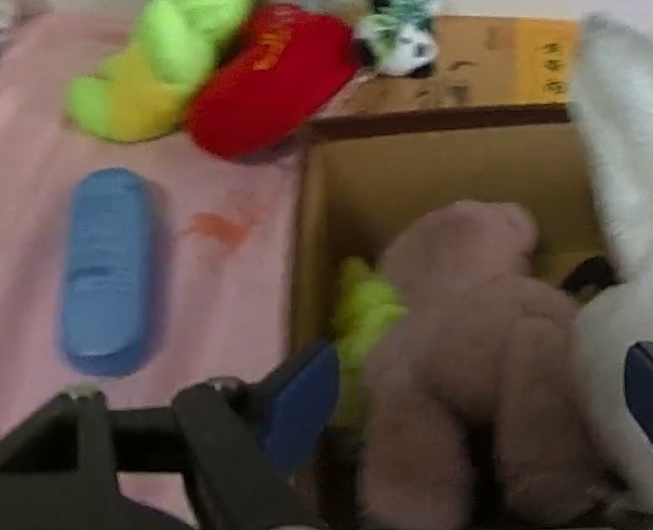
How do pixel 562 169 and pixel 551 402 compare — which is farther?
pixel 562 169

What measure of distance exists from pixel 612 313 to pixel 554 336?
0.172 feet

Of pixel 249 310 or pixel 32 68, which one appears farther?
pixel 32 68

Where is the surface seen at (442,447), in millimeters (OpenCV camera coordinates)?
(39, 66, 227)

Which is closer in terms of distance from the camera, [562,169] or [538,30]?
[562,169]

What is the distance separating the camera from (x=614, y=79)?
17.5 centimetres

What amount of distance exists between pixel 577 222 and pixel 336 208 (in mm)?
138

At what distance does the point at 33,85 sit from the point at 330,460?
1.502ft

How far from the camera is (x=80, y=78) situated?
49.0 cm

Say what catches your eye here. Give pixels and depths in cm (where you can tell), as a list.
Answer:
- dusty-pink plush [470,304]: 25.4 cm
- red plush [272,84]: 44.4 cm
- blue case [108,269]: 37.9 cm
- open cardboard box [313,190]
- small panda toy [395,31]: 46.5 cm
- lime-green plush [161,48]: 42.3 cm

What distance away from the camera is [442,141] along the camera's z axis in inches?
12.19

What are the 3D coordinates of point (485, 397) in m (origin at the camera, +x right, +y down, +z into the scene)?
(0.056, 0.049, 0.231)

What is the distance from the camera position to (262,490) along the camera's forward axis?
0.250ft

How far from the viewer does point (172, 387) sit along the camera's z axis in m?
0.366

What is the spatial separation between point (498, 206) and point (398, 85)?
220 mm

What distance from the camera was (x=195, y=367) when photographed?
37.3cm

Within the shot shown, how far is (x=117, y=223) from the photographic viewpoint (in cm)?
40.2

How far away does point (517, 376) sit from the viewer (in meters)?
0.220
